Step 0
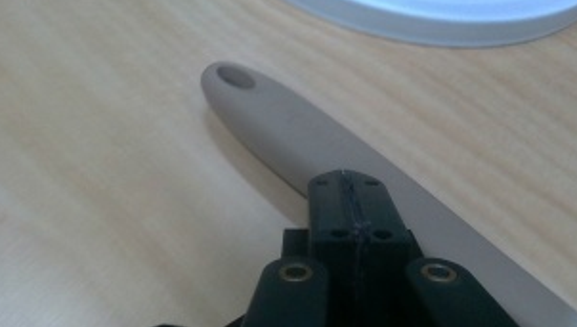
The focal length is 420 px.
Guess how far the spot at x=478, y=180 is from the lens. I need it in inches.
Around 5.2 inches.

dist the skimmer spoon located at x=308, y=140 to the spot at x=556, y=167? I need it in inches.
Around 3.6 inches.

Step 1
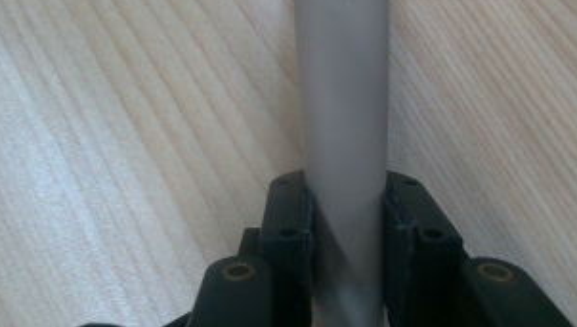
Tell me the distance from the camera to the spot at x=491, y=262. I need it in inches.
Around 2.8 inches.

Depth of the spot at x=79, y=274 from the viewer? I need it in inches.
Around 4.2 inches.

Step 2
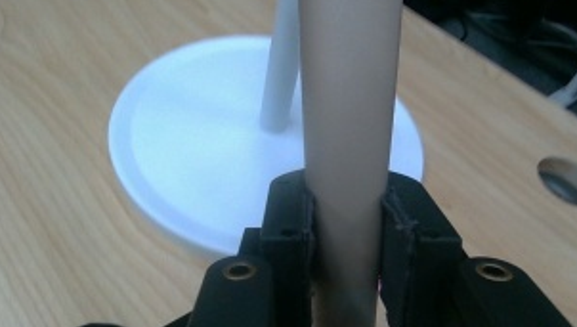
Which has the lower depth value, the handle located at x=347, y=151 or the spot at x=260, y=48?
The handle located at x=347, y=151.

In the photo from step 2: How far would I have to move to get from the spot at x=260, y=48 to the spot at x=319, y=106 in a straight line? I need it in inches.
Around 10.9 inches.

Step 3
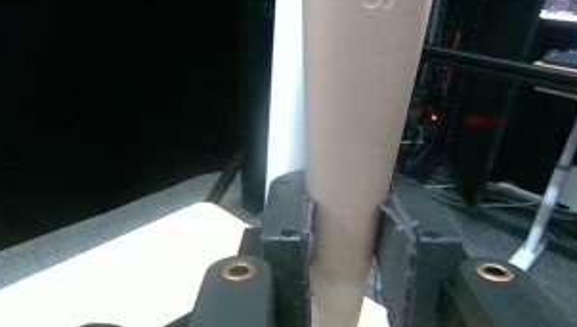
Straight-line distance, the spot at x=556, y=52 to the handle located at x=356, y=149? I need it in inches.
Around 55.2 inches.

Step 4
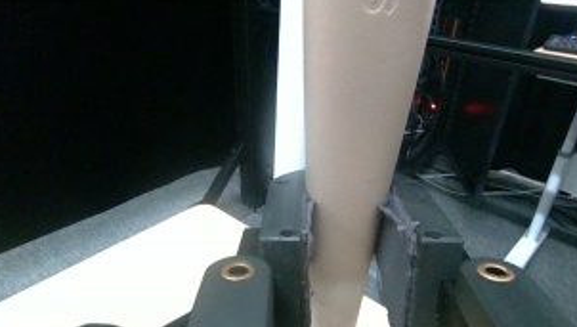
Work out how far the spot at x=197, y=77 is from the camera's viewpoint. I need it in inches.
Around 63.2 inches.

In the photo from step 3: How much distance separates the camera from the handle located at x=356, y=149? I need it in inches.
Around 3.2 inches.

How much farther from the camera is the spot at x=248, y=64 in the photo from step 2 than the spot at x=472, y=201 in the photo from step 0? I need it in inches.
7.9 inches.

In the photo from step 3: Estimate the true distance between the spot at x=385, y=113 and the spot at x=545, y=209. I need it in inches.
Around 64.2 inches.

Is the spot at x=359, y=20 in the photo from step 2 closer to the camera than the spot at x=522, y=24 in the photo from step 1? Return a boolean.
True

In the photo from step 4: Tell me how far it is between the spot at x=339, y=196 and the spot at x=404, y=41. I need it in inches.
Around 1.3 inches.

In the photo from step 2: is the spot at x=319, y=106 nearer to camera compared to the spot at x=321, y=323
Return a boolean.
True

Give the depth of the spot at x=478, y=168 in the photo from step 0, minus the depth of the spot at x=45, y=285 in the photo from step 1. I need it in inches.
1.1 inches.

